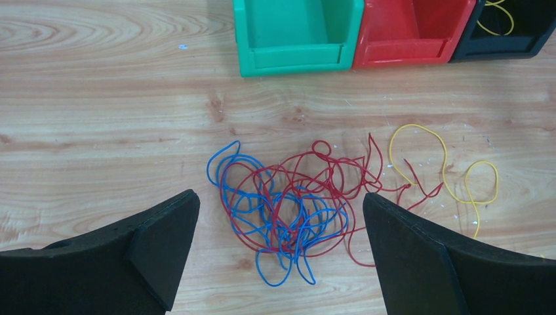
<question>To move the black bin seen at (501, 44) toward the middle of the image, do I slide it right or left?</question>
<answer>Left</answer>
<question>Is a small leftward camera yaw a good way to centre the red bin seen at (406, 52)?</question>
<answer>No</answer>
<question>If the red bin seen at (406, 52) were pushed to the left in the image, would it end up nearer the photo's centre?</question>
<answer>Yes</answer>
